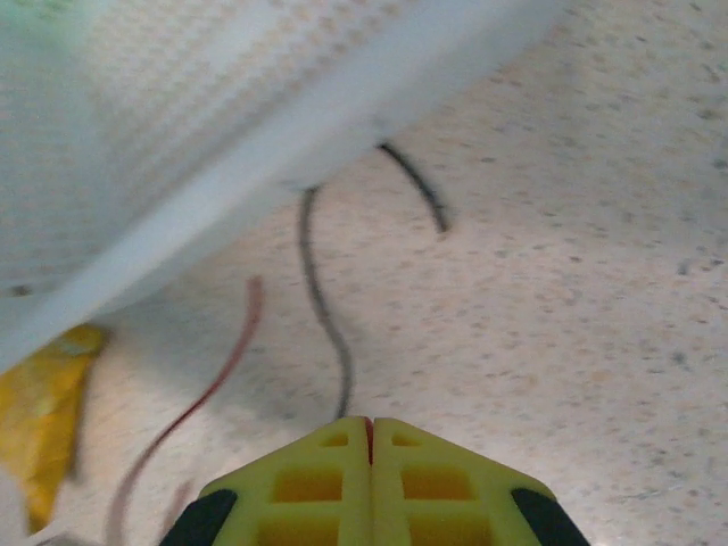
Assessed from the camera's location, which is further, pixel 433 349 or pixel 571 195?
pixel 433 349

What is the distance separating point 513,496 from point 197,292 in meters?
0.24

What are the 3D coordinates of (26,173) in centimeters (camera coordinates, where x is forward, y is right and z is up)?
(26.2, -20.2, 6.2)

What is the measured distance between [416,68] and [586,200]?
10.9cm

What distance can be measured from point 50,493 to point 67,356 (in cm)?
9.8

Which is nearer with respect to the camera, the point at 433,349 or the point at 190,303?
the point at 433,349

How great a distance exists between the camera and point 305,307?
0.23 m

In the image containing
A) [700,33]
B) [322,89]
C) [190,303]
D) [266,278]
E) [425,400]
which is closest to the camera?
[322,89]

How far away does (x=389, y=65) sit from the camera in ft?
0.29

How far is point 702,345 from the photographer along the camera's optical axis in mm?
152

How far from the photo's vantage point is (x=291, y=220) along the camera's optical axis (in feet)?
0.75

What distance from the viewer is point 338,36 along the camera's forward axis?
0.678 ft

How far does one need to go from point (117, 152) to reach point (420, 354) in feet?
0.76

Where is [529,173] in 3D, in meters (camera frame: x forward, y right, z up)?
(0.176, 0.065, 0.041)

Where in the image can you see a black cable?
[324, 307]

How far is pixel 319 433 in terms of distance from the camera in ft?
0.27

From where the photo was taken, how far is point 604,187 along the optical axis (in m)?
0.16

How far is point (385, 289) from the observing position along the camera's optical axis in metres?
0.21
